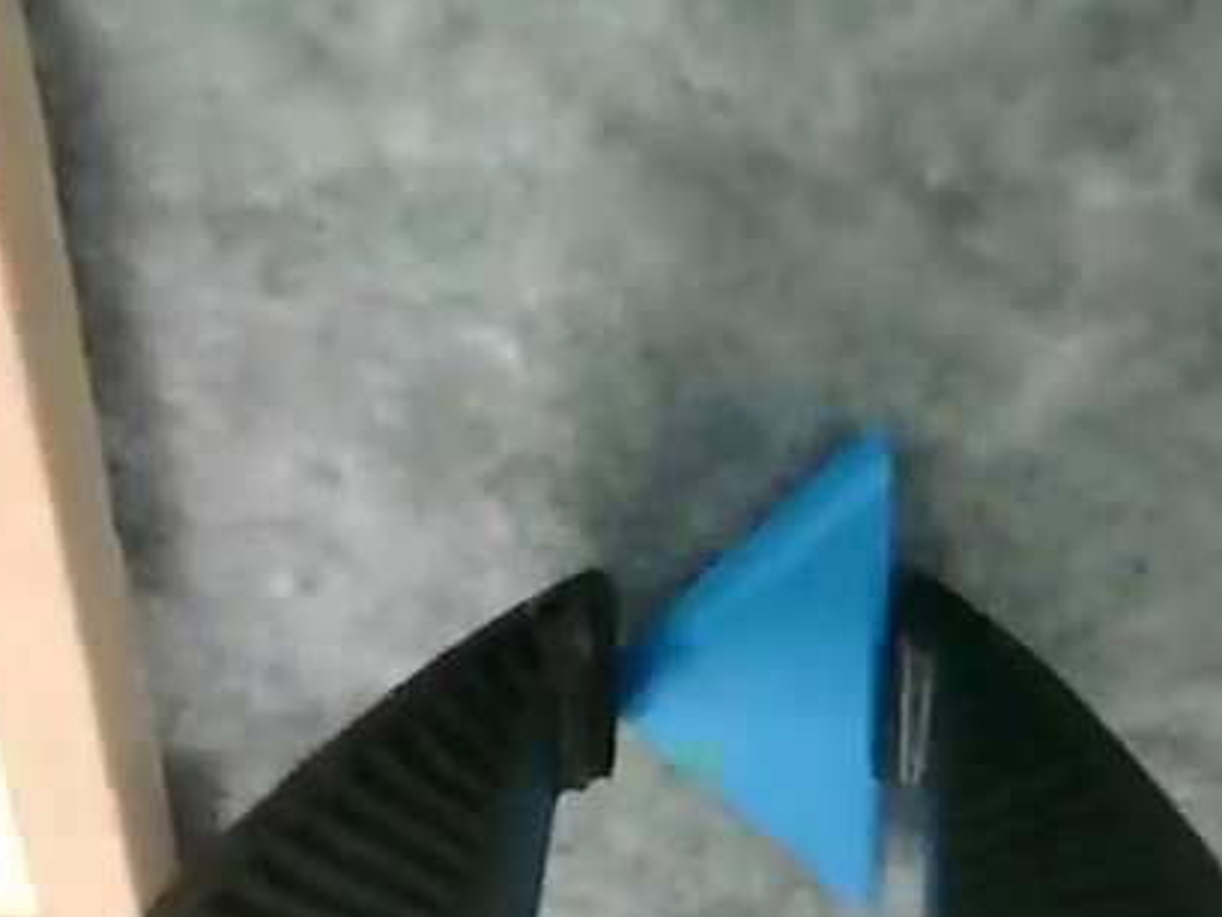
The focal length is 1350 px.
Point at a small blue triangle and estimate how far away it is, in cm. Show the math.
Pixel: (781, 679)
Opposite edges: (622, 655), (891, 668)
Size in the image = sqrt((891 - 622)^2 + (668 - 655)^2) = 269 px
Actual size: about 2.3 cm
Distance from the camera = focal length * actual size / size in the image = 1350 * 2.3 / 269 = 11.5 cm
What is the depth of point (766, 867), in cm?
13.2
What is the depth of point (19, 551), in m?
0.109
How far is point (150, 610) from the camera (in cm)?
12.3
